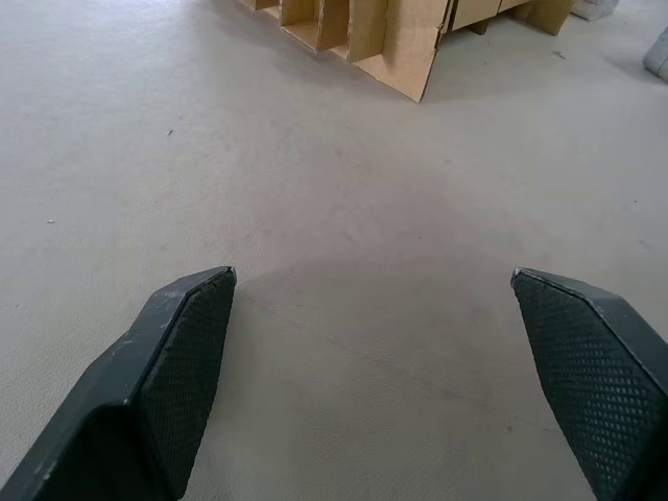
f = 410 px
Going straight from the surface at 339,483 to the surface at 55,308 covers 2.9 inches.
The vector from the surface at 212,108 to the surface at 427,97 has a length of 3.4 inches.
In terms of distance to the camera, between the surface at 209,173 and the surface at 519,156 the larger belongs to the surface at 519,156.
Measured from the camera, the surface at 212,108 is 5.9 inches away.
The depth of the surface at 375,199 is 5.1 inches.
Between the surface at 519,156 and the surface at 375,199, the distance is 2.5 inches.
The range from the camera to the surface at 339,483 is 3.1 inches.
